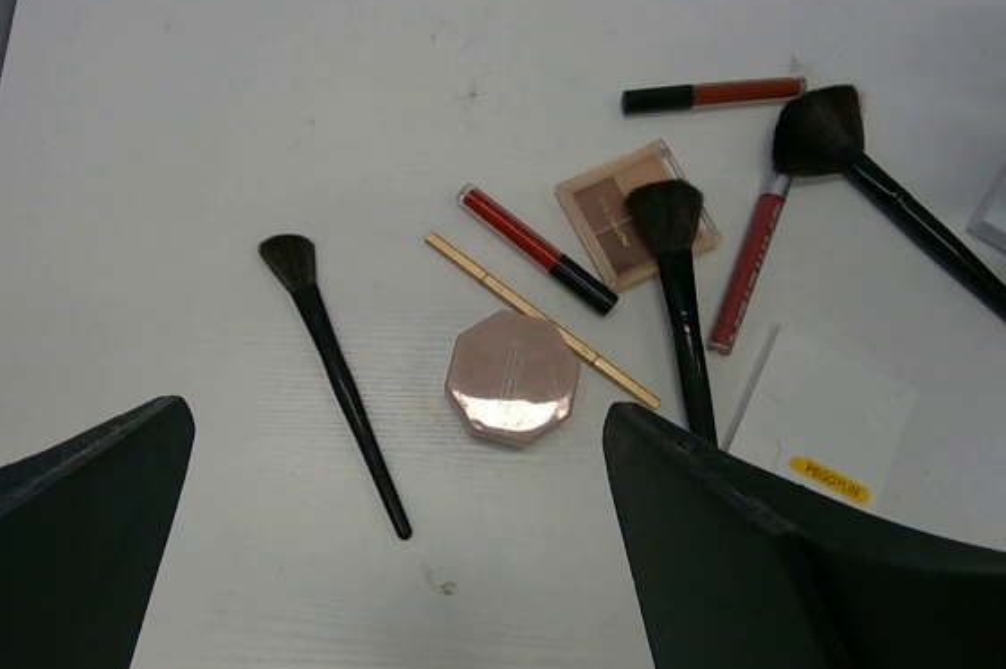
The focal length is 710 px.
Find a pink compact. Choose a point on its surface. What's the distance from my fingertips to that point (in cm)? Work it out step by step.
Where the fingertips would meet: at (396, 414), depth ~ 14.9 cm
Pink compact: at (513, 380), depth ~ 34.0 cm
Forward = object depth - fingertip depth = 34.0 - 14.9 = 19.1 cm
Right of the fingertips ~ 5.0 cm
Down from the fingertips ~ 0.5 cm
Total distance = sqrt(forward**2 + right**2 + down**2) = sqrt(19.1**2 + 5.0**2 + 0.5**2) = 19.7 cm
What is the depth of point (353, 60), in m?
0.416
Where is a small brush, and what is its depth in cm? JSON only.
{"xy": [337, 387], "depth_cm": 36.4}
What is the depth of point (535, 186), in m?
0.394
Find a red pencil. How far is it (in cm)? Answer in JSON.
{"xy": [538, 247], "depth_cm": 37.5}
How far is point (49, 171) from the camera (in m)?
0.407
